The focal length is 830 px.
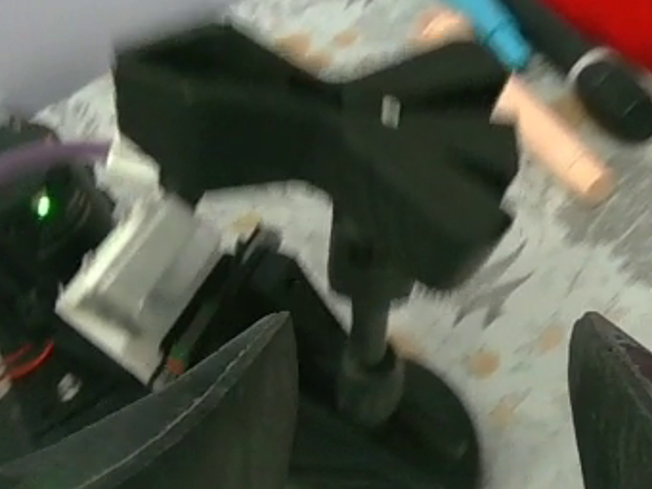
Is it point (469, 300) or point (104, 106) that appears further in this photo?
point (104, 106)

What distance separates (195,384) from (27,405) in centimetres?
48.8

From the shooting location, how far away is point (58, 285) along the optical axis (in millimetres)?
356

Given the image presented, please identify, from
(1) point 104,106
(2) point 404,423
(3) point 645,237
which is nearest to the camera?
(2) point 404,423

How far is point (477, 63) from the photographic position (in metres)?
0.172

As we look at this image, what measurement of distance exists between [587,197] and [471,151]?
0.378m

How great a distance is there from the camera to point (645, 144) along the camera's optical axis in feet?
1.798

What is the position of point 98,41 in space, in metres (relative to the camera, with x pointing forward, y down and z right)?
(0.848, -0.202, -0.221)

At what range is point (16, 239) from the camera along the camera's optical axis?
0.336 meters

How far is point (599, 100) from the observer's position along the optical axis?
543mm

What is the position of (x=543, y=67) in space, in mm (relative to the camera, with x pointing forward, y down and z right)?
(632, -139, 172)

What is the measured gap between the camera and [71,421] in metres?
0.542

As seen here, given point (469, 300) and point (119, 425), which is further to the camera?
point (469, 300)

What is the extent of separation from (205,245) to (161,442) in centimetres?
20.9

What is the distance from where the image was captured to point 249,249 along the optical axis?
33.7cm

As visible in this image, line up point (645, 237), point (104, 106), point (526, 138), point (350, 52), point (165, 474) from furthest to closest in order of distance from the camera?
point (104, 106), point (350, 52), point (526, 138), point (645, 237), point (165, 474)

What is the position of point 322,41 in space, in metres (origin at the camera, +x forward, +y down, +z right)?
(0.748, -0.183, -0.001)

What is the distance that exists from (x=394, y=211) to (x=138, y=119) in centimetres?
5.3

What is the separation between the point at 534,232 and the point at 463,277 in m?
0.377

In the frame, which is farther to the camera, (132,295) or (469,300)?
(469,300)

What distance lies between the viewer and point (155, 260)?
0.281m

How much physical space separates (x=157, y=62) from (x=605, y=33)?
525 millimetres

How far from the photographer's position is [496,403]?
45.9cm
